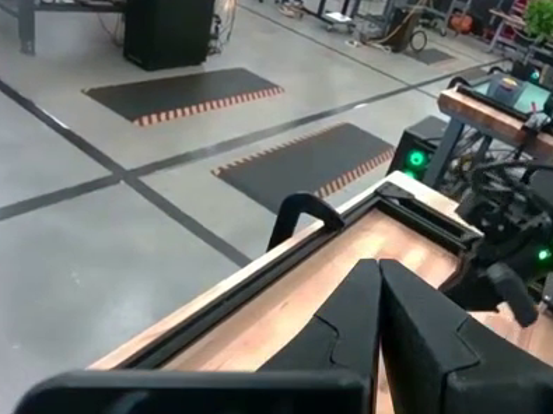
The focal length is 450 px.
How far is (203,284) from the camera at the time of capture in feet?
5.745

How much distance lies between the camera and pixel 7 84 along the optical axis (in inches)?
107.79

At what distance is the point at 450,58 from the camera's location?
18.925 feet

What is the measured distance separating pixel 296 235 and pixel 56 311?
1.176 m

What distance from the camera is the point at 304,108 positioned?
3510 millimetres

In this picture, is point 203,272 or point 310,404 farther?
point 203,272

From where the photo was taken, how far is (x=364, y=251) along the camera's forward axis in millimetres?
679

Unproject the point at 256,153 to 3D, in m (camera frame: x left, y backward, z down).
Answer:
(0.107, -2.735, -0.320)

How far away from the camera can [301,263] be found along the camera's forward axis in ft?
2.042

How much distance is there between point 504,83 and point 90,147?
198.6 cm

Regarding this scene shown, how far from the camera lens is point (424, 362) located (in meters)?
0.066

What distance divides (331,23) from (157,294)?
5.188 meters

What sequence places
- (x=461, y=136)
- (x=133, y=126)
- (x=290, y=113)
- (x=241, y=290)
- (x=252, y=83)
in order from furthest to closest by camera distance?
1. (x=252, y=83)
2. (x=290, y=113)
3. (x=133, y=126)
4. (x=461, y=136)
5. (x=241, y=290)

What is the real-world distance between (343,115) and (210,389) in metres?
3.697

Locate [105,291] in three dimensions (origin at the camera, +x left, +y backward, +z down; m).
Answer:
(0.574, -1.641, 0.289)

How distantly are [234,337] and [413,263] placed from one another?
1.047 feet

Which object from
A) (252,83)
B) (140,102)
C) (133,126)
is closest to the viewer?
(133,126)

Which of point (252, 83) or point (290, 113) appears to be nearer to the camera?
point (290, 113)

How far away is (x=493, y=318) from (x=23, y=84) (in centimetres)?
291.3

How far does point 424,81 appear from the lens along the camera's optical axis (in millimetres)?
5062

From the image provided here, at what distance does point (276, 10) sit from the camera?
19.470 ft

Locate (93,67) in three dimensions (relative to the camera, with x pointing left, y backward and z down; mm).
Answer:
(1212, -3213, -935)

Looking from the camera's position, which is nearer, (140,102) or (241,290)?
(241,290)
